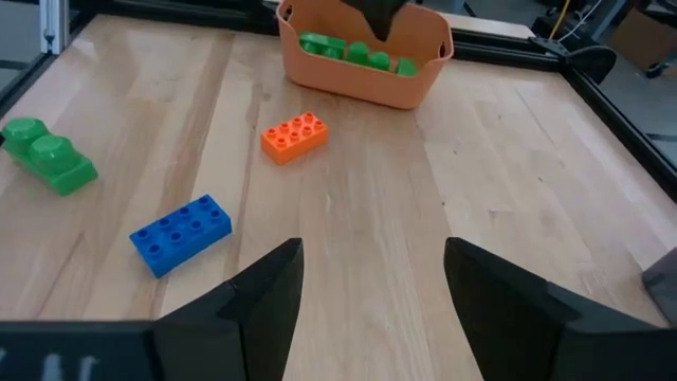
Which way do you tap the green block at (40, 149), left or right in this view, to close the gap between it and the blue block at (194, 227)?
Right.
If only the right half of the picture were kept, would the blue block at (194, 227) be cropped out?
Yes.
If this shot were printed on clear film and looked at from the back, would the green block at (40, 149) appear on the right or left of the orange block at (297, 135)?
Right.
